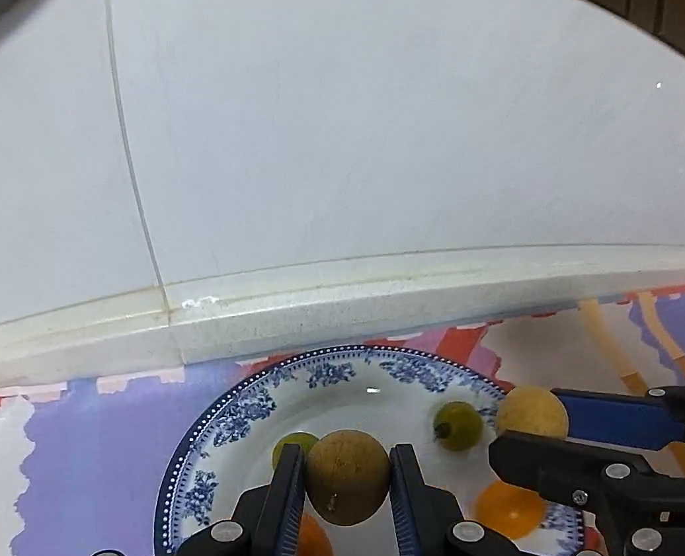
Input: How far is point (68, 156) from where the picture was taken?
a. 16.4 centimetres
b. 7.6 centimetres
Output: a
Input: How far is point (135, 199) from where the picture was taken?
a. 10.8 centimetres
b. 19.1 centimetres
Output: b
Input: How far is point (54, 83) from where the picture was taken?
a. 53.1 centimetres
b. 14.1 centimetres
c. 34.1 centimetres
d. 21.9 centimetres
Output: b
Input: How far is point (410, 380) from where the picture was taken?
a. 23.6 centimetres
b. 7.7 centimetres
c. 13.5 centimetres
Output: a
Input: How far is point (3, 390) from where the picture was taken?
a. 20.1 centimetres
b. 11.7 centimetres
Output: a
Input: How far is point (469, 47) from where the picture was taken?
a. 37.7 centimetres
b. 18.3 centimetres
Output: b
